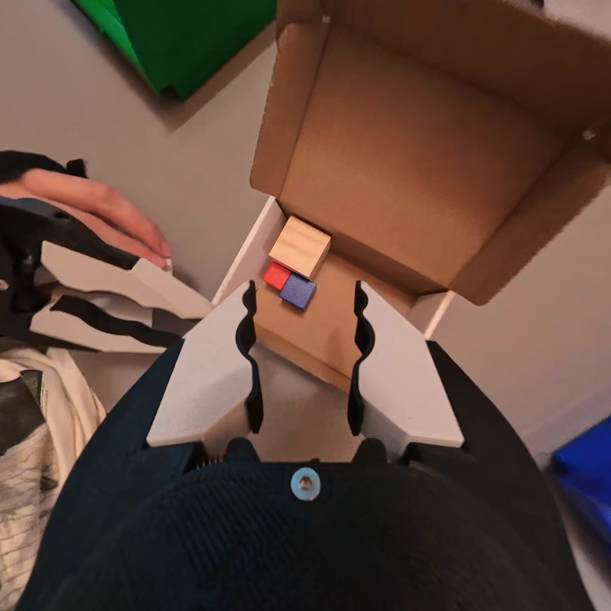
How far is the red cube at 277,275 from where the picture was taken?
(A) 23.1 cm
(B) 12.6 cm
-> (A)
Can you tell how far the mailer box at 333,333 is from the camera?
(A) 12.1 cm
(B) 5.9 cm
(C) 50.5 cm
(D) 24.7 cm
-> (D)
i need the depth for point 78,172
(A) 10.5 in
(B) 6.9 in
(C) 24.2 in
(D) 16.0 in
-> (A)
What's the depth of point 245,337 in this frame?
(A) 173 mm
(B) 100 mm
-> (B)
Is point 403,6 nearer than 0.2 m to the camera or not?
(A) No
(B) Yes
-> (B)
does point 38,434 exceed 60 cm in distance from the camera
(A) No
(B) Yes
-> (A)
